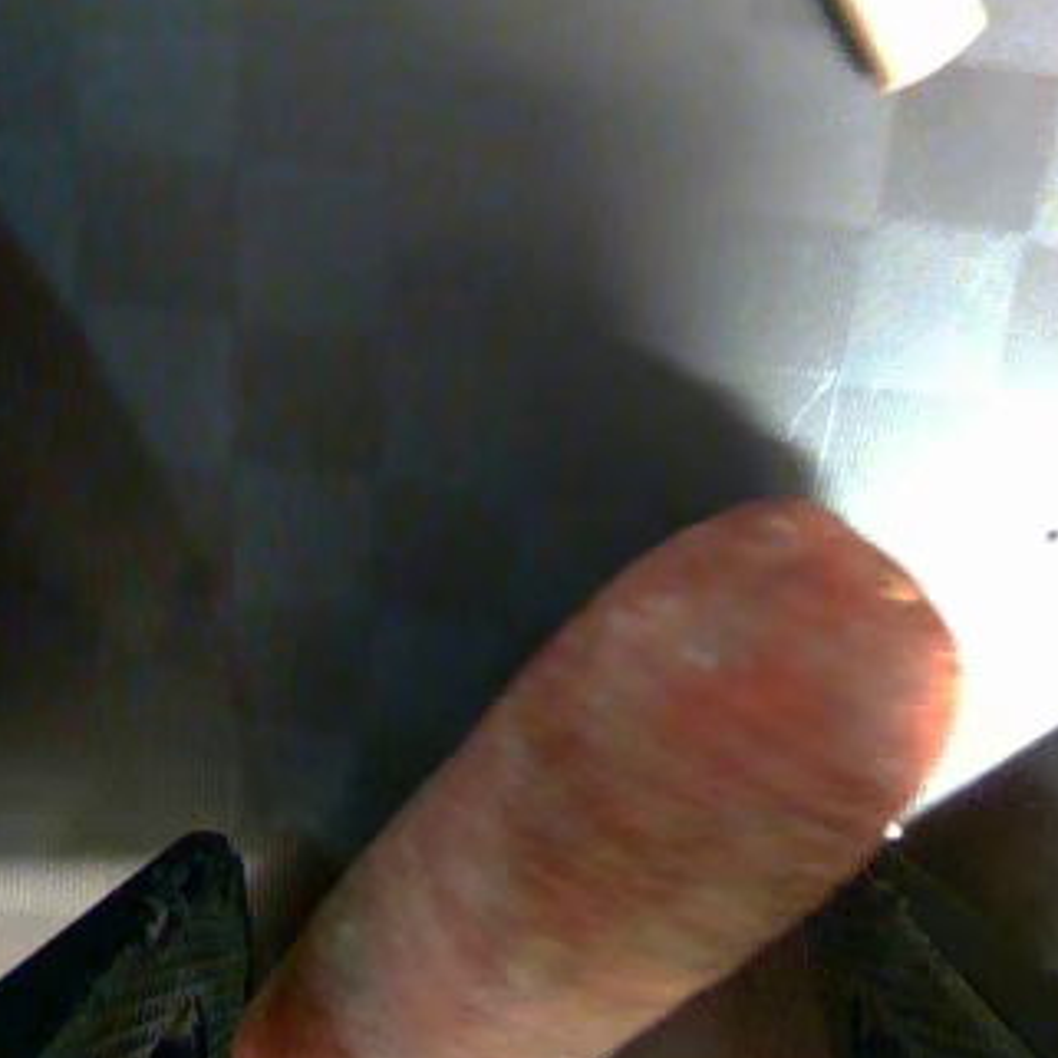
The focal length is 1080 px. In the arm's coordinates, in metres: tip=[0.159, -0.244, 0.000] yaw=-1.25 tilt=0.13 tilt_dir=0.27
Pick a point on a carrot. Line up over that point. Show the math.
Carrot: at (680, 782)
Going straight down, the gripper lands at: (504, 888)
Offset right in the image ≈ 0.013 m
Offset up in the image ≈ 0.019 m
Image right, in the arm's axes = (cos(yaw), sin(yaw)) = (cos(-1.25), sin(-1.25)) = (0.315, -0.949)
Image up, in the arm's axes = (-sin(yaw), cos(yaw)) = (0.949, 0.315)
Move = offset right * image right + offset up * image up = 0.013 * (0.315, -0.949) + 0.019 * (0.949, 0.315) = (0.022, -0.006) m
Goal = tip + move = (0.159, -0.244) + (0.022, -0.006) = (0.181, -0.250) m
Length of the move = sqrt(0.022^2 + (-0.006)^2) = 0.023 m
Lined up to begin with (within 0.02 m)? 0.023 >= 0.02, so no
